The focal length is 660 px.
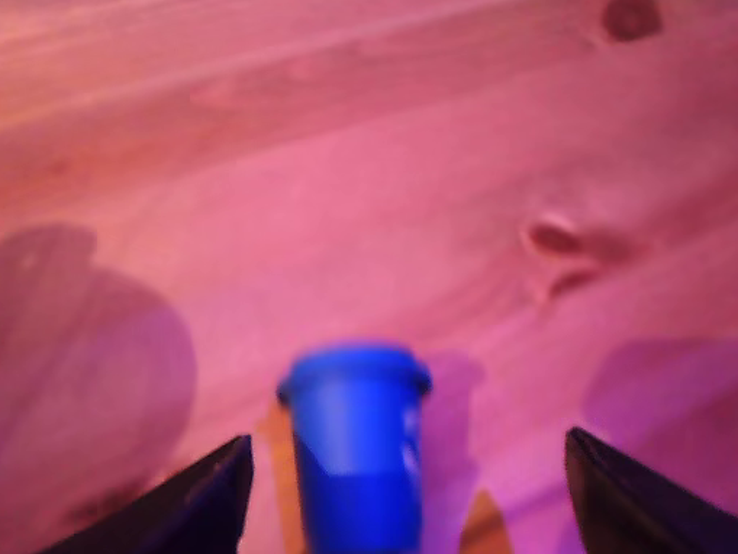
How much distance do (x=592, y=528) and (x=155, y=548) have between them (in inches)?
2.88

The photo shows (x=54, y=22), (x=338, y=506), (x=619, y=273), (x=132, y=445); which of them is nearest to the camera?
(x=338, y=506)

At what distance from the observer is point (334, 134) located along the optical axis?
0.236m

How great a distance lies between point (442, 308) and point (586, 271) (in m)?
0.048

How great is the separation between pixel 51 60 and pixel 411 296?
0.168 m

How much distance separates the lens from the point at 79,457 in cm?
16.0

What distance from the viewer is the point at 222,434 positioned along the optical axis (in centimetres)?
16.6

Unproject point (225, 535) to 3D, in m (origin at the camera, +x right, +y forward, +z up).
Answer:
(-0.025, 0.115, -0.046)

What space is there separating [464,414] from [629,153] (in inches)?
4.91

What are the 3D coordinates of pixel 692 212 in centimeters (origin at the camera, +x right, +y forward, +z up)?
(10.8, 22.2, 2.2)

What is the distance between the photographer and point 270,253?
7.96 inches

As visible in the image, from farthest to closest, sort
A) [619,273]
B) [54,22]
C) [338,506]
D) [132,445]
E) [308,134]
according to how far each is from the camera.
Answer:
1. [54,22]
2. [308,134]
3. [619,273]
4. [132,445]
5. [338,506]

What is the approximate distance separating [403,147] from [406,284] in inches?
2.38

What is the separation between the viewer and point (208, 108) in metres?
0.241

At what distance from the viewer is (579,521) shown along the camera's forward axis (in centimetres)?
12.1

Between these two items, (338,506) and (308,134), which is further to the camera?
(308,134)

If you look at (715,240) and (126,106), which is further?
(126,106)

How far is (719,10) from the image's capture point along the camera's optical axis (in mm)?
300

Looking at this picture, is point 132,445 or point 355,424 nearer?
point 355,424

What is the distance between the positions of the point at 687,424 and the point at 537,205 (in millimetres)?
83

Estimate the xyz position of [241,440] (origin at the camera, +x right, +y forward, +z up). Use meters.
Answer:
(-0.025, 0.128, -0.032)

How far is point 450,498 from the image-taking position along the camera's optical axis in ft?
0.522

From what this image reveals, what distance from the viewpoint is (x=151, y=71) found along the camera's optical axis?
0.825 ft
